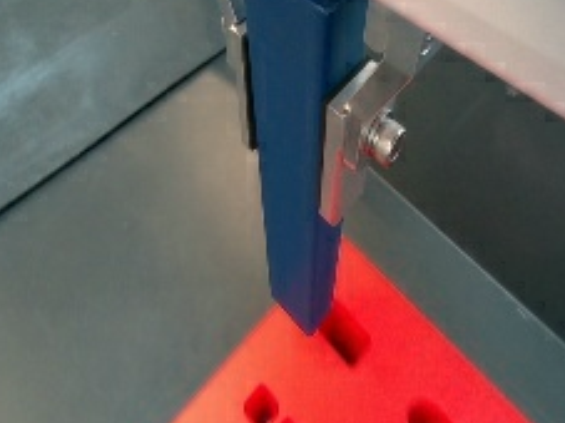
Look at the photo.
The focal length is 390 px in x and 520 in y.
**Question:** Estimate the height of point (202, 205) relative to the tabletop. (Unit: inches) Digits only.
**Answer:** 0.0

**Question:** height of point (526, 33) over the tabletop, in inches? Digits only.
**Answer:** 10.5

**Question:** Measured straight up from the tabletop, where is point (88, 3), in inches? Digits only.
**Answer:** 2.9

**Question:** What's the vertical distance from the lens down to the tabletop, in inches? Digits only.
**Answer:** 12.1

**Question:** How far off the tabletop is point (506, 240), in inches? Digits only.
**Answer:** 1.5

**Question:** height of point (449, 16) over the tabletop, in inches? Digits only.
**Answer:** 10.4

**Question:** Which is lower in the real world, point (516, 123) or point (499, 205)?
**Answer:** point (499, 205)

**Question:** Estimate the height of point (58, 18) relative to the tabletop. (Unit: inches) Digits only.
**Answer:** 2.9

